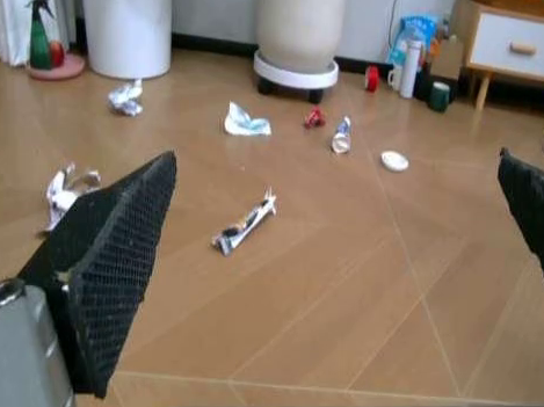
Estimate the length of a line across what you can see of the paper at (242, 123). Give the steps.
Physical size: about 14.6 cm
Edges: (227, 116), (265, 135)
Size in the image = sqrt((265 - 227)^2 + (135 - 116)^2) = 42 px
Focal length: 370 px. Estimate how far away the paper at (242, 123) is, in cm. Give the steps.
Depth = focal length * physical size / size in the image = 370 * 14.6 / 42 = 128.6 cm
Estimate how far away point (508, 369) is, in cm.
71.2
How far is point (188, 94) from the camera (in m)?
1.552
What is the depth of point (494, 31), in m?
1.759
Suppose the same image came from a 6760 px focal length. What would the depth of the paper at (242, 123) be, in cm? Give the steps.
Depth = focal length * physical size / size in the image = 6760 * 14.6 / 42 = 2349.9 cm
